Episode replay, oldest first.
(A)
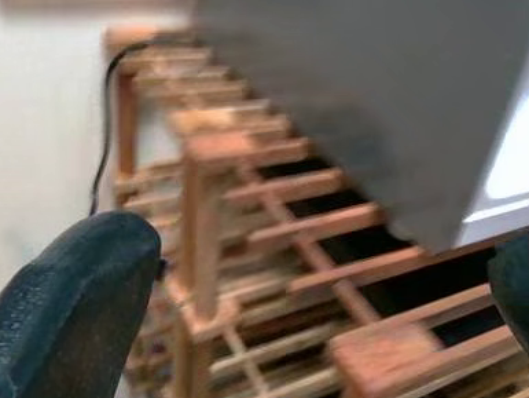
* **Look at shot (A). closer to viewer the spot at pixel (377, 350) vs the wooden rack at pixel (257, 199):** The spot at pixel (377, 350).
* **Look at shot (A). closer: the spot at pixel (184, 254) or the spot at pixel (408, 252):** The spot at pixel (408, 252).
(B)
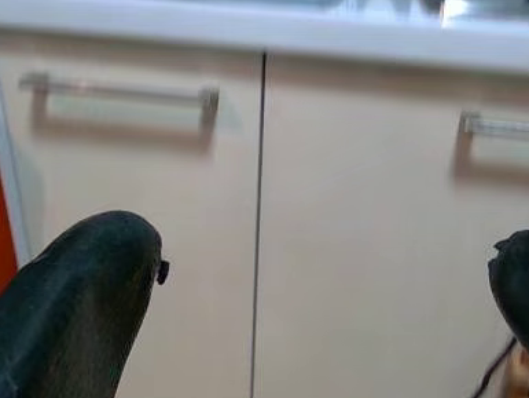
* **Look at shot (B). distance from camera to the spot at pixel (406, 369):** 0.64 m.
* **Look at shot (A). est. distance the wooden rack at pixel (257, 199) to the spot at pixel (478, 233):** 0.15 m.
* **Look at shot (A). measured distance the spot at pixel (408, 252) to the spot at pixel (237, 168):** 0.15 m.
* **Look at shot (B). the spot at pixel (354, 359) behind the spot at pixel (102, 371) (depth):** 0.57 m.
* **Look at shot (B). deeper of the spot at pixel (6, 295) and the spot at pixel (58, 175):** The spot at pixel (58, 175).
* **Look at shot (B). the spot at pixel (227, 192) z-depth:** 0.59 m.
